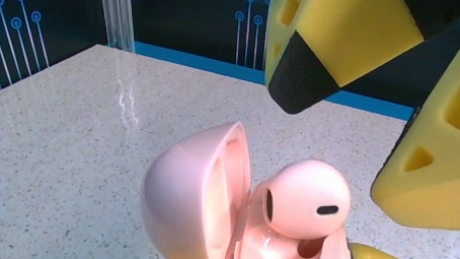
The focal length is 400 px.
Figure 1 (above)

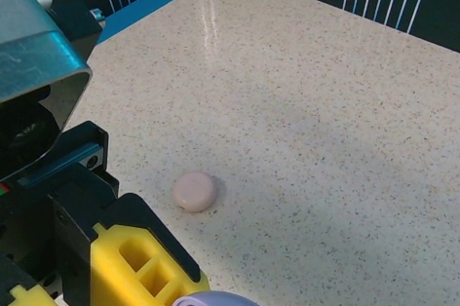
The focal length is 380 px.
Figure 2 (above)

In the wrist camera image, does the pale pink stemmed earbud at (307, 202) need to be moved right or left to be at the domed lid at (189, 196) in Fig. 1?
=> left
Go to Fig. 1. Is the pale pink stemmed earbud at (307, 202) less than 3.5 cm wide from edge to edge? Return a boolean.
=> True
